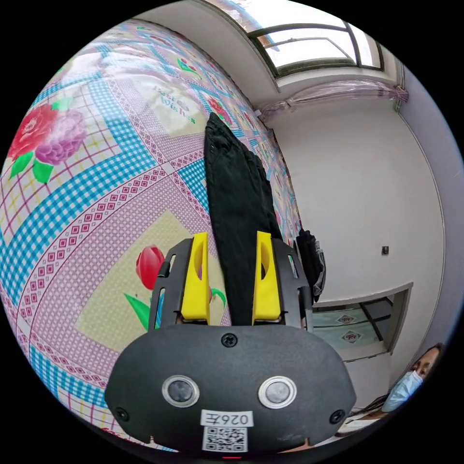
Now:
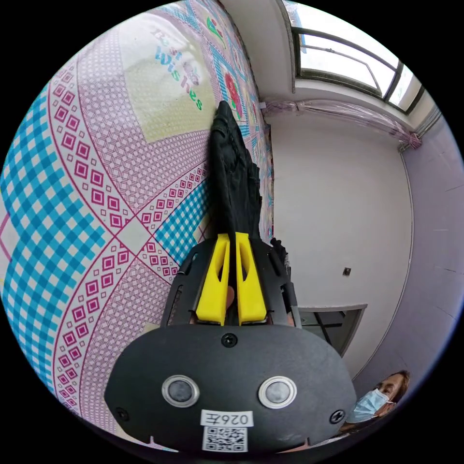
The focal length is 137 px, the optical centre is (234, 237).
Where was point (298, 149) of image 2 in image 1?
[303, 141]
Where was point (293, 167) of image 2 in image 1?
[304, 160]
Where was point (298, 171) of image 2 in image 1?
[310, 162]
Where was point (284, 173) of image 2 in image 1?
[298, 168]
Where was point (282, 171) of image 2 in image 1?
[295, 167]
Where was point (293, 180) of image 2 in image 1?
[308, 172]
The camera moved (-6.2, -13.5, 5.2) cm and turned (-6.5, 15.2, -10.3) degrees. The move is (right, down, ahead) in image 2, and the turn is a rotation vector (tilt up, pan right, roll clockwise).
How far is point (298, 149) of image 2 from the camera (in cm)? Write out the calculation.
Same point in image 1: (303, 141)
Lens distortion: too large to triangulate
Depth ≈ 138.9 cm
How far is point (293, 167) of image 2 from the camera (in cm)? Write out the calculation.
Same point in image 1: (304, 160)
Lens distortion: too large to triangulate
Depth ≈ 145.2 cm
